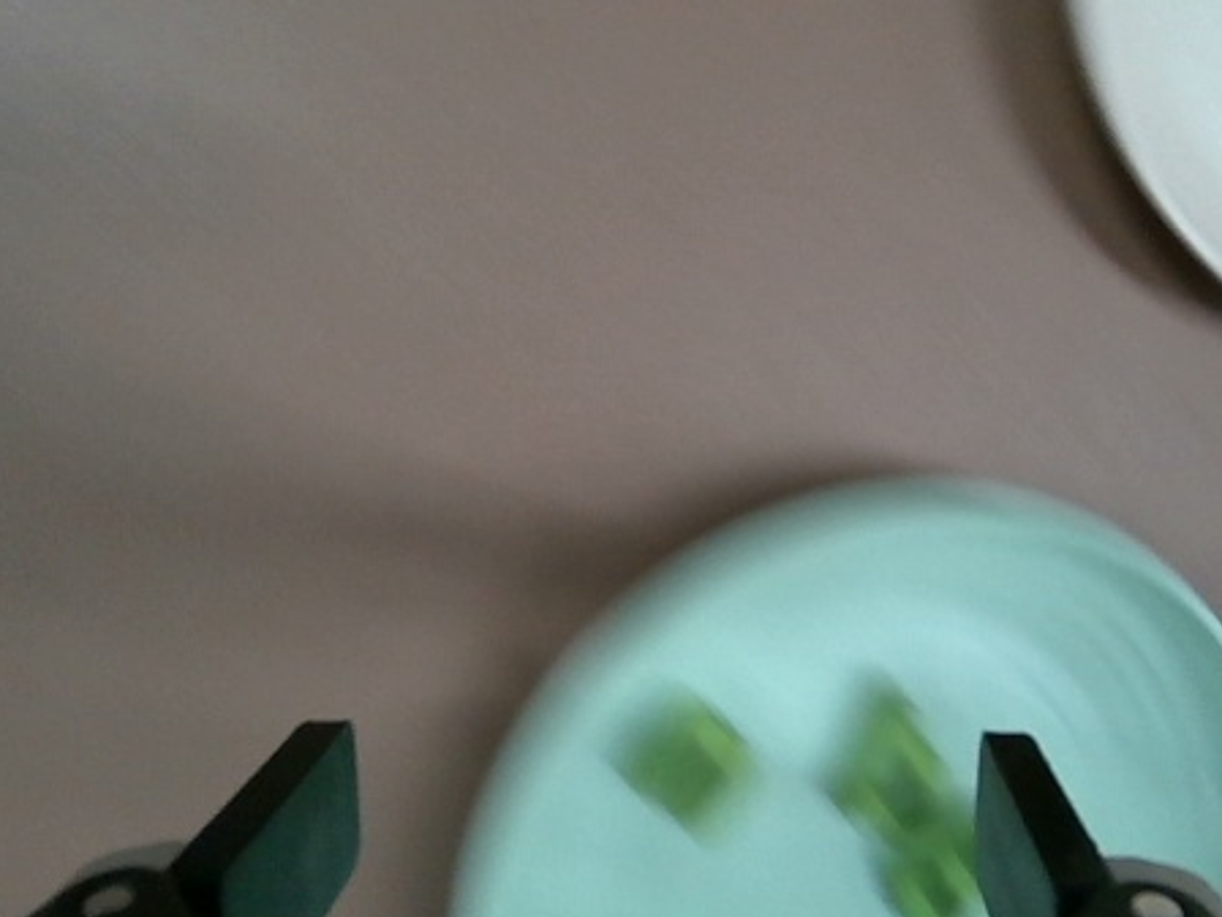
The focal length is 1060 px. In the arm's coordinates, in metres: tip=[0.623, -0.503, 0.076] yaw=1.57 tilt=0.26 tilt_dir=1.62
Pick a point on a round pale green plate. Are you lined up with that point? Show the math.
Round pale green plate: pixel (1013, 613)
Spot straight below the gripper: (604, 640)
Offset right in the image ≈ 0.097 m
Offset up in the image ≈ -0.001 m
Image right, in the arm's axes = (cos(yaw), sin(yaw)) = (cos(1.57), sin(1.57)) = (0.001, 1.000)
Image up, in the arm's axes = (-sin(yaw), cos(yaw)) = (-1.000, 0.001)
Move = offset right × image right + offset up × image up = 0.097 × (0.001, 1.000) + (-0.001) × (-1.000, 0.001) = (0.001, 0.097) m
Target = tip + move = (0.623, -0.503) + (0.001, 0.097) = (0.624, -0.406) m
Distance to move = √(0.001² + 0.097²) = 0.097 m
Lined up (within 0.02 m)? 0.097 ≥ 0.02, so no
